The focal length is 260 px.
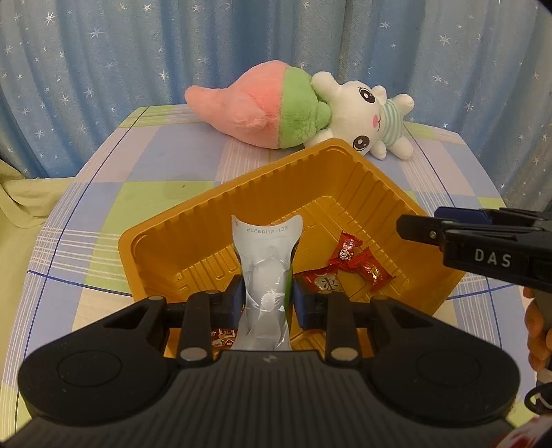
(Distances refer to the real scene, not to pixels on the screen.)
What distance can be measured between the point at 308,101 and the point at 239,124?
10.4 centimetres

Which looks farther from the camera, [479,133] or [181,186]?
[479,133]

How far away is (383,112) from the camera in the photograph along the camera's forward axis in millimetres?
352

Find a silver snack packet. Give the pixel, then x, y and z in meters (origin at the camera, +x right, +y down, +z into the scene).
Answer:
[265, 272], at (-0.002, 0.031, 0.146)

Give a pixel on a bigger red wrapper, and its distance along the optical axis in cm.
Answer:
(322,282), 22.4 cm

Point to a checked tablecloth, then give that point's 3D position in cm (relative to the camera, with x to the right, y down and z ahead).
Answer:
(165,162), at (-16.7, -9.0, 38.5)

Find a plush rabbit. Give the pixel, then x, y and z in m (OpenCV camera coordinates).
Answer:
[362, 117], at (0.133, -0.145, 0.333)

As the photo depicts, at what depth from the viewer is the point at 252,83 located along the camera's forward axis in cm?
32.4

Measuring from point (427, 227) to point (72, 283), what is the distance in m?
0.377

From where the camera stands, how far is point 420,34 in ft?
1.280

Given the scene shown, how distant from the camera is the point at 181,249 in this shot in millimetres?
250

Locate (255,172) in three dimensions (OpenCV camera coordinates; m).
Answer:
(-0.015, -0.047, 0.260)

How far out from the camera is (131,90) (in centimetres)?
53.7

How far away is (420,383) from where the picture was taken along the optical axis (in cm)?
4.3

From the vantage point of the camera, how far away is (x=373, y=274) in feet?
0.802

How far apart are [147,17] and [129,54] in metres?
0.113

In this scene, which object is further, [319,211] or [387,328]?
[319,211]

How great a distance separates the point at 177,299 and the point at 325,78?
1.121 ft

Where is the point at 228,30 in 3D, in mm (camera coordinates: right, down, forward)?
(-91, -416, 454)

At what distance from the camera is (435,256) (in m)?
0.221

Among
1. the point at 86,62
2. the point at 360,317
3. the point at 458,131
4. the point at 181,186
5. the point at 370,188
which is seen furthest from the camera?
the point at 458,131
